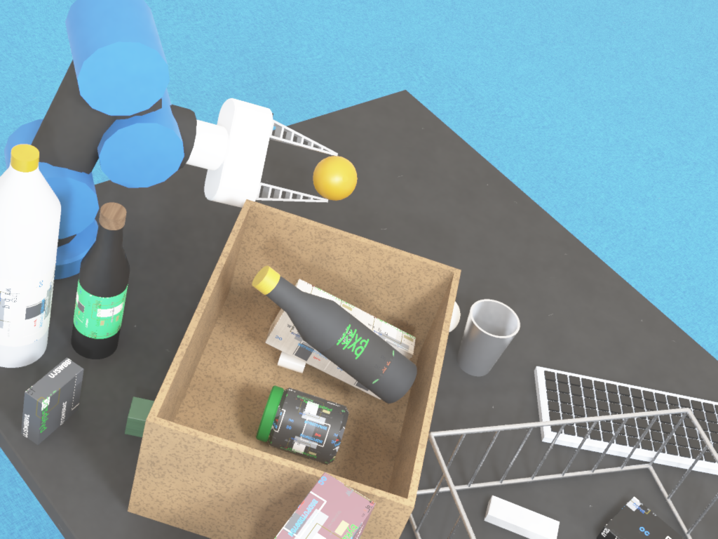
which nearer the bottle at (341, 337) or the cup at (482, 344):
bottle
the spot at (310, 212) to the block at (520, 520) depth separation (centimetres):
35
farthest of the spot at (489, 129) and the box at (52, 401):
spot at (489, 129)
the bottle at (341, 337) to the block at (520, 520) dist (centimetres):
34
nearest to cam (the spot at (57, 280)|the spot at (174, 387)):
spot at (174, 387)
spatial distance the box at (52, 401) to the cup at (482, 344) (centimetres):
58
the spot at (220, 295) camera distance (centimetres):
151
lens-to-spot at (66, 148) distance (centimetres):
145
